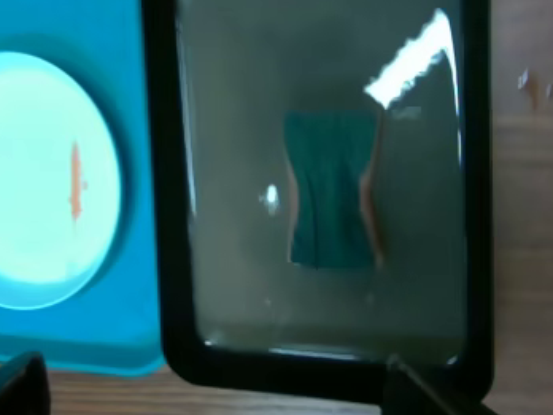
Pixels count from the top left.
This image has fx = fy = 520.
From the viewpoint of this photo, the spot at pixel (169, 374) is 368 millimetres away.
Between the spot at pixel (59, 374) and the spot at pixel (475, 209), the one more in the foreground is the spot at pixel (475, 209).
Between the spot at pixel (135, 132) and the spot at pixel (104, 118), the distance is 24 millimetres.
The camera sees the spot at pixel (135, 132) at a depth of 345 millimetres.
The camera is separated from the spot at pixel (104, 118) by 339 millimetres.
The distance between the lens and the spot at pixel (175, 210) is 331 millimetres.
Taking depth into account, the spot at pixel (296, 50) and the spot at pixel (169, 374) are 240 millimetres apart.
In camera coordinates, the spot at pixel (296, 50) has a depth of 314 millimetres.
